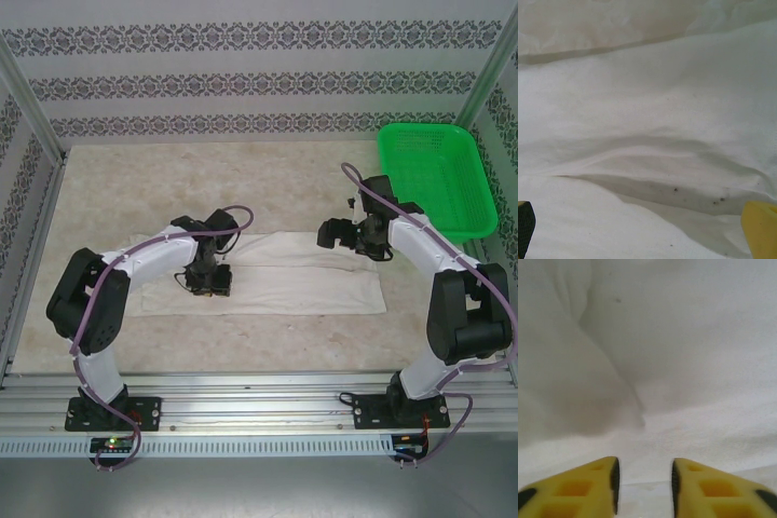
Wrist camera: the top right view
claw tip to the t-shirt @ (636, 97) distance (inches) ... 3.9
